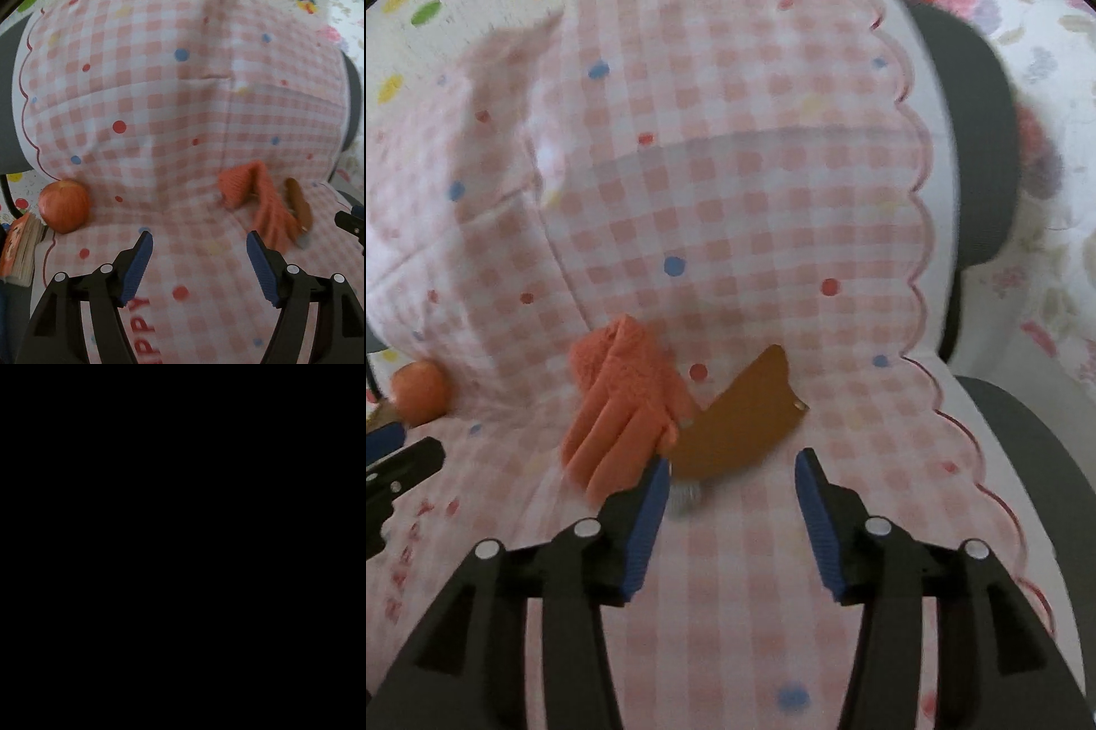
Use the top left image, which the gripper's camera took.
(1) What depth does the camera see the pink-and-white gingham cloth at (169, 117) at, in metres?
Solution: Around 0.178 m.
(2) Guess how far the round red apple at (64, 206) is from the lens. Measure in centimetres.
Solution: Around 18.3 cm.
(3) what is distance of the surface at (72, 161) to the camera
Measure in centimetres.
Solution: Around 19.1 cm.
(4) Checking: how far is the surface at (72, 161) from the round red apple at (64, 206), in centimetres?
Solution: Around 5.8 cm.
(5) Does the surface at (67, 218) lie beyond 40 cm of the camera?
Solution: No.
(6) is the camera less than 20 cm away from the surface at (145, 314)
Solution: Yes.
